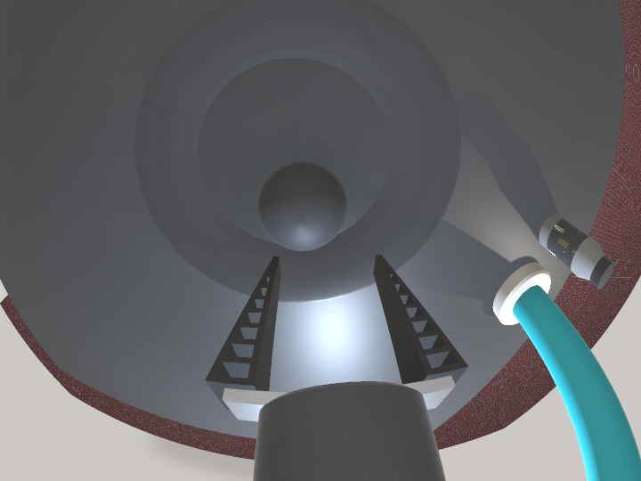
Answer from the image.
Give me the depth of the ball at pixel x=302, y=206. (in millimeters) Format: JSON
=> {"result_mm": 129}
Tell me how far into the scene the spot at pixel x=336, y=65 sits, measured from the camera. (in millimeters) Format: JSON
=> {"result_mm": 138}
Which object, the spot at pixel x=509, y=143 or the spot at pixel x=279, y=356, has more distance to the camera? Format: JSON
=> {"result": "spot at pixel x=279, y=356"}
